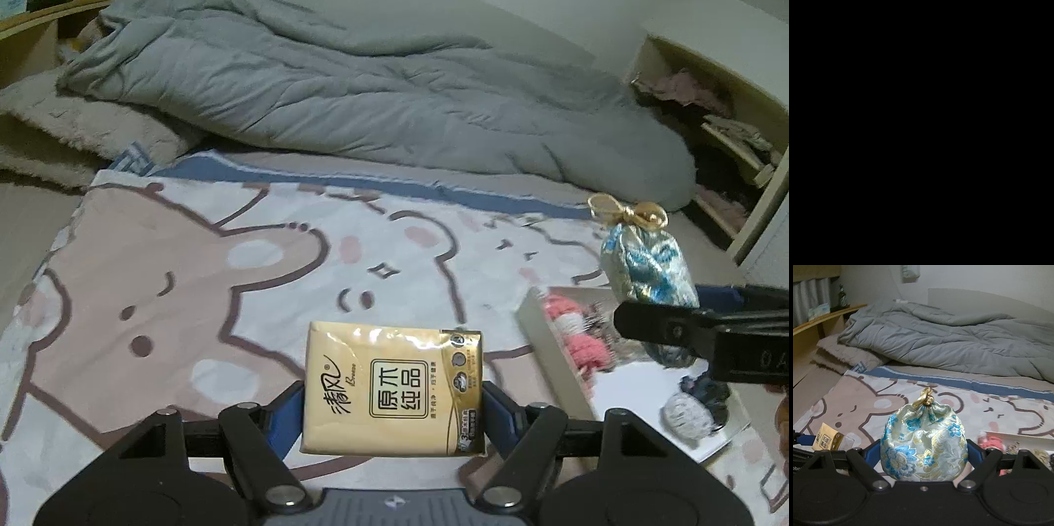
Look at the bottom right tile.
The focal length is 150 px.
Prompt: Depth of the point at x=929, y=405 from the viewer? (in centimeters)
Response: around 13.2 centimeters

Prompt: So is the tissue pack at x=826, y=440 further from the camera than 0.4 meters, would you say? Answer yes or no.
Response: no

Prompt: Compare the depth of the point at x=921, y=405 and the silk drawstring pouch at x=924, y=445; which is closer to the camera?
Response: the silk drawstring pouch at x=924, y=445

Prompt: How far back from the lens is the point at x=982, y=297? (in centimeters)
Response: around 88.7 centimeters

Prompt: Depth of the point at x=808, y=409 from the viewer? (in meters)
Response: around 0.497 meters

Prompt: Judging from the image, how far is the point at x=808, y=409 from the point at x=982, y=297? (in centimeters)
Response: around 128.8 centimeters

